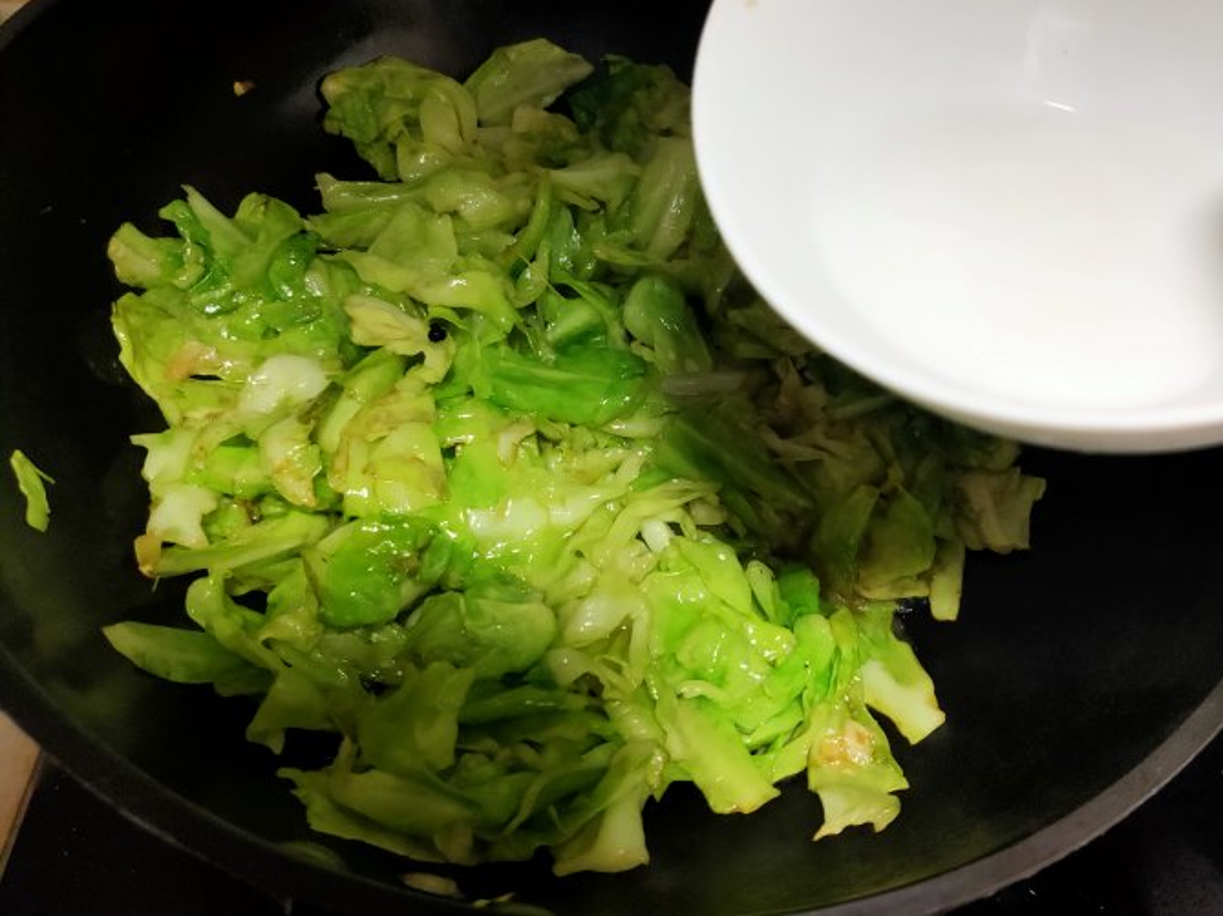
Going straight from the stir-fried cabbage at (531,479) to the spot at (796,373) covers 63 mm.
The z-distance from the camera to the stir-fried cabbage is 365 mm.
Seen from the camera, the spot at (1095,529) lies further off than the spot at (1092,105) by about 59 mm.
